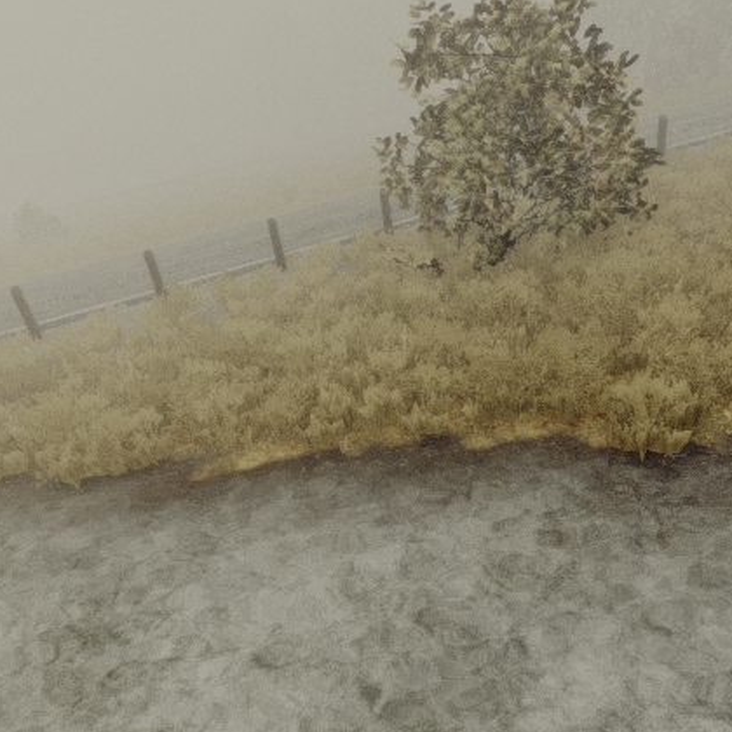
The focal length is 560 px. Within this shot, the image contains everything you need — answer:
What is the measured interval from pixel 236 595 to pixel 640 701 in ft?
8.62

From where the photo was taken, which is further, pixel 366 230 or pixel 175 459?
pixel 366 230

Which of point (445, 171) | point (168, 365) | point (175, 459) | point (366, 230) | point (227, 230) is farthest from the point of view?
point (227, 230)

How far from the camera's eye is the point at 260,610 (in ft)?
12.2

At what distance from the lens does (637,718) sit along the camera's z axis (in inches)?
108

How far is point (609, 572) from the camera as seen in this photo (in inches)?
142

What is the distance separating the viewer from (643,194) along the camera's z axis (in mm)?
11666

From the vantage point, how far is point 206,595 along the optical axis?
393cm

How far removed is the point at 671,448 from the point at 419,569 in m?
2.27

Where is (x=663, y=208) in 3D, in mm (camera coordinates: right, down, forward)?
(4998, -2587, 10347)

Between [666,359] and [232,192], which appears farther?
[232,192]

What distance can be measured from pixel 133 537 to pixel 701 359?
5.14 meters

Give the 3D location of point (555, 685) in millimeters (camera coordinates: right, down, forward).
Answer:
(1044, 1780, 2969)

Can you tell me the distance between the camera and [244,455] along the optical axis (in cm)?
559

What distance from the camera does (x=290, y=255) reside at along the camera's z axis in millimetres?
12967

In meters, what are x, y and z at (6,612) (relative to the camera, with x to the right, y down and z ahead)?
(-2.91, 1.98, 4.07)

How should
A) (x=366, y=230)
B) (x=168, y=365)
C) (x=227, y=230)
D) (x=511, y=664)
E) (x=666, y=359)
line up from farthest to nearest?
(x=227, y=230)
(x=366, y=230)
(x=168, y=365)
(x=666, y=359)
(x=511, y=664)

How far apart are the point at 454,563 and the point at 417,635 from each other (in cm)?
65

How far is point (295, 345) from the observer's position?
697 cm

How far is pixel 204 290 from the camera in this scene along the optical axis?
11.9m

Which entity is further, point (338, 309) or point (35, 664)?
point (338, 309)

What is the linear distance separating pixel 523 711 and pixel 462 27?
7757 millimetres

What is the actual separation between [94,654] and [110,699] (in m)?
0.45
